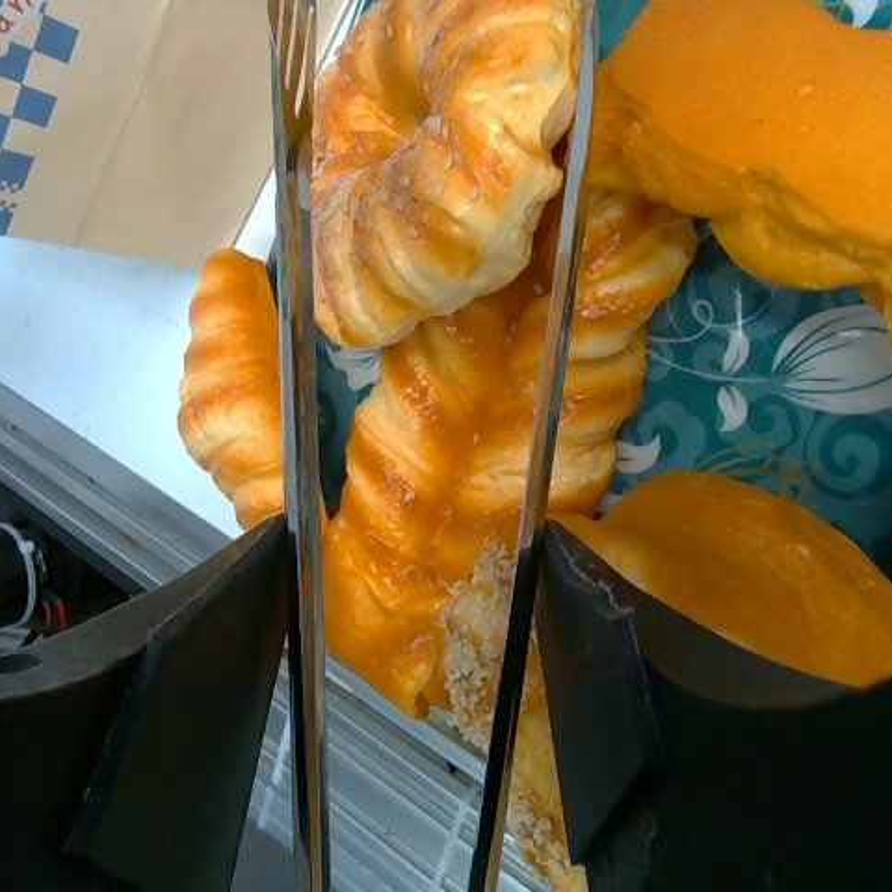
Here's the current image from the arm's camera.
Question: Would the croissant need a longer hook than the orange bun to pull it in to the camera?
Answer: yes

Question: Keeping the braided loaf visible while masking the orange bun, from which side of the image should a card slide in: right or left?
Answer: right

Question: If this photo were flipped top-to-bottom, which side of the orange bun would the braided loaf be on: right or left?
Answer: left

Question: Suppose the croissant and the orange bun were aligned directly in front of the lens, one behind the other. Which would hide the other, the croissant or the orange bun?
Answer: the orange bun

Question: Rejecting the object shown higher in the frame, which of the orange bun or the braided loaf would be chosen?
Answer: the braided loaf

